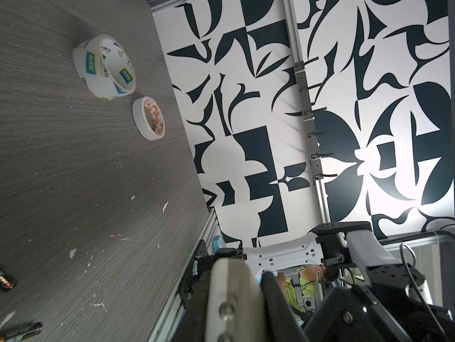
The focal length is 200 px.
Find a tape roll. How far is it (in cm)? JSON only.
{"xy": [105, 72], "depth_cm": 30.8}
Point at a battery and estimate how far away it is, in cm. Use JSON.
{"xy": [26, 330], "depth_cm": 18.5}
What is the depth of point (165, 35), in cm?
71.7
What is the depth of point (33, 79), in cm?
24.3
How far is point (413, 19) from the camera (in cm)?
64.4
